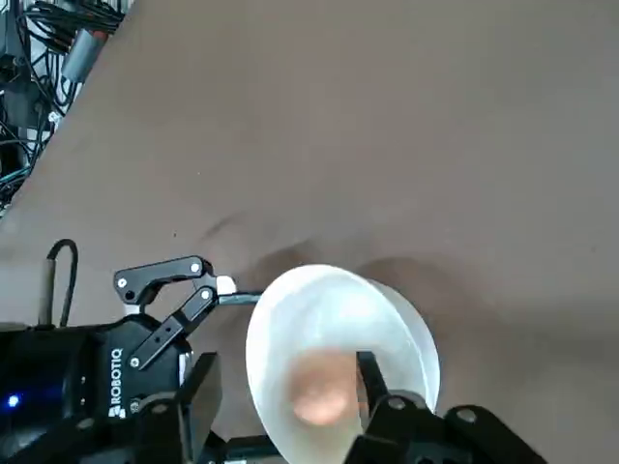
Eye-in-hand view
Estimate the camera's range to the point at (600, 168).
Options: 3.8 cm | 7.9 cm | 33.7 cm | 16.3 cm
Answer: 16.3 cm
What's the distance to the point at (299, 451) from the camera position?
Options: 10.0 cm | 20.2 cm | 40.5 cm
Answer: 20.2 cm
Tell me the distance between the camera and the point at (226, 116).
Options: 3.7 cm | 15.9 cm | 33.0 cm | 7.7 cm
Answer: 33.0 cm
